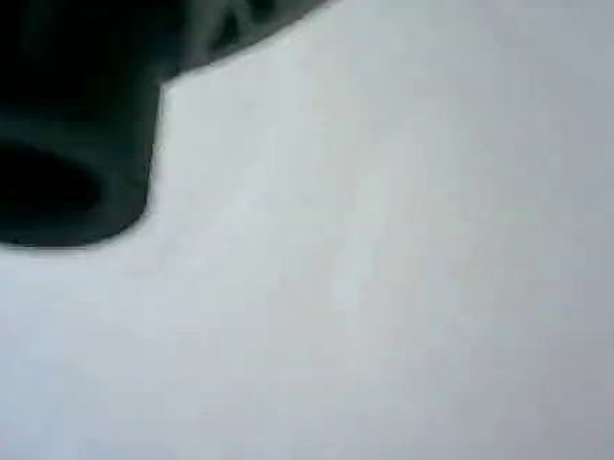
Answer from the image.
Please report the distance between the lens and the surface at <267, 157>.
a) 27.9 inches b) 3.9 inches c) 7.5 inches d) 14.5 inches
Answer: c
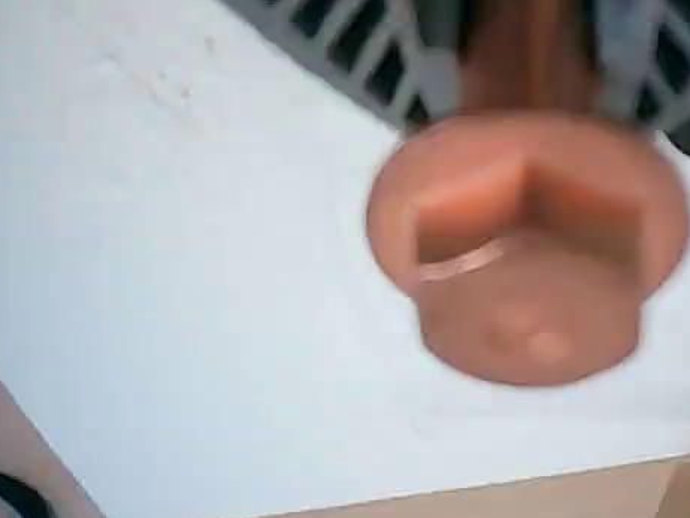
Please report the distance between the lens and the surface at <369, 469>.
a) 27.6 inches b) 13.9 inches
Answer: b
